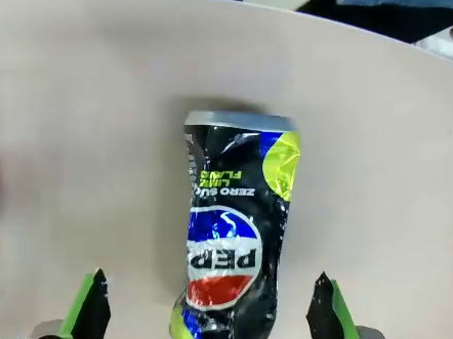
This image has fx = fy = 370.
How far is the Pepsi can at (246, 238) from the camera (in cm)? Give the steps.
Actual size ≈ 4.1 cm
Opposite edges: (188, 234), (282, 241)
Size in the image = √((282 - 188)² + (241 - 234)²) = 94 px
Depth = focal length · actual size / size in the image = 370 · 4.1 / 94 = 16.1 cm
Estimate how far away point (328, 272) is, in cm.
20.8
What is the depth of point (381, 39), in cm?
17.8
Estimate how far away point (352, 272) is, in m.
0.210
